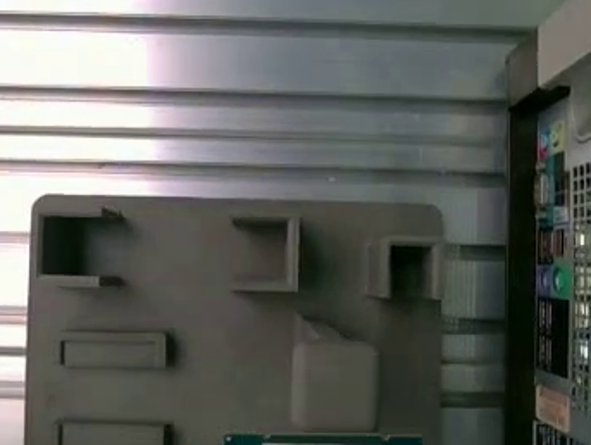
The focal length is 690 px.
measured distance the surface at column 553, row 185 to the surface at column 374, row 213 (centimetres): 9
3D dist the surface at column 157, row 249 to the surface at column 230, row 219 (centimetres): 4
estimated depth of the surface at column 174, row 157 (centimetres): 37
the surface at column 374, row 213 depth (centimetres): 37
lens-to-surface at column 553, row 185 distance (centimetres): 34
